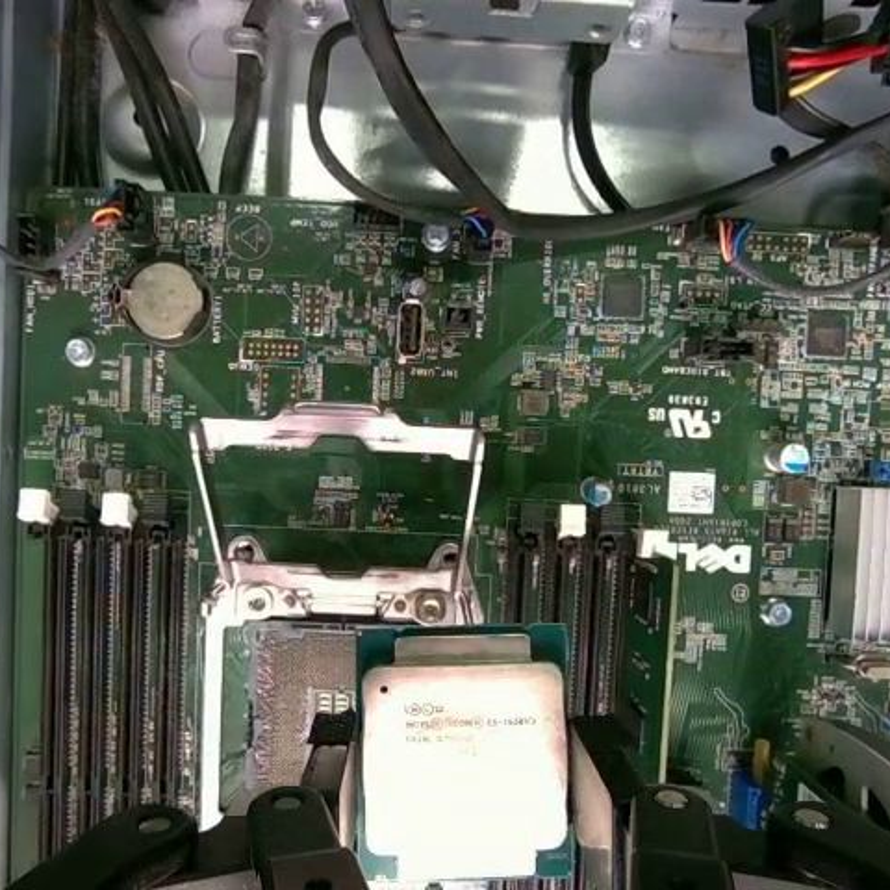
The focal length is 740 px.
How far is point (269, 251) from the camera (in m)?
0.20
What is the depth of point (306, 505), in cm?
20.0
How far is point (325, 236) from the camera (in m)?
0.20
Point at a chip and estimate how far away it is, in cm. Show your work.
Position in the image: (826, 342)
Edge pixels: (825, 356), (829, 312)
Span in the image = √((829 - 825)² + (356 - 312)²) = 44 px
Actual span ≈ 1.2 cm
Distance from the camera = focal length · actual span / span in the image = 740 · 1.2 / 44 = 20.2 cm
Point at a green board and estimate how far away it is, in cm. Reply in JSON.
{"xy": [555, 342], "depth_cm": 20.1}
